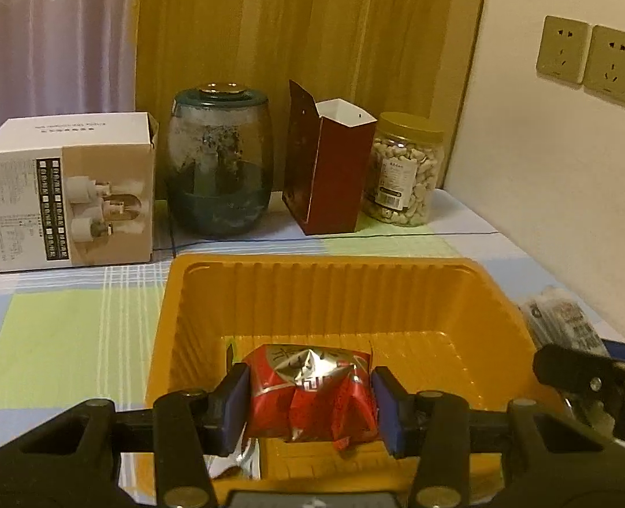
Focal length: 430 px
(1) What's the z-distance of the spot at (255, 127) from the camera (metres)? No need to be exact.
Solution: 0.45 m.
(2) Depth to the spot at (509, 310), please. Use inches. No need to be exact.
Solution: 13 in.
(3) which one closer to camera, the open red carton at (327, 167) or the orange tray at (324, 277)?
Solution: The orange tray.
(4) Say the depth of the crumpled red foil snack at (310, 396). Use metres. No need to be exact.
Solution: 0.14 m.
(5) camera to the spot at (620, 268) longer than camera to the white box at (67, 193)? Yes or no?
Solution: Yes.
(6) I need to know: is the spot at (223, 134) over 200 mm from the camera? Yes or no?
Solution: Yes.
